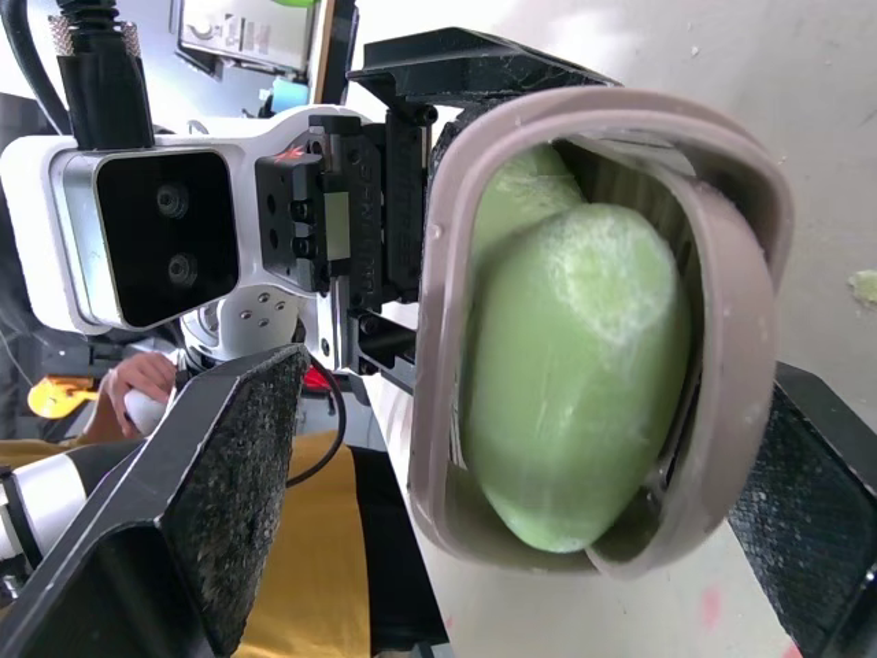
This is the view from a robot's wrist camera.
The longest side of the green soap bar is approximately 42 millimeters.
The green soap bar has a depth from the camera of 58 millimeters.
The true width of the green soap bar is 24 millimeters.
